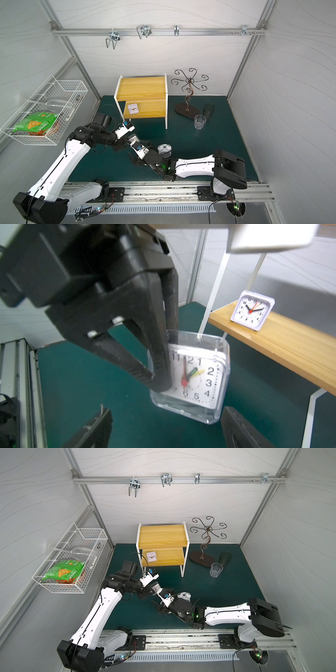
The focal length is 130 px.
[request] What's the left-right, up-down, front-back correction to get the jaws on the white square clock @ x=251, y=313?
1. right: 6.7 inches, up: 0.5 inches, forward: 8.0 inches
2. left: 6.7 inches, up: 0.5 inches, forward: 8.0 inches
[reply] 1.
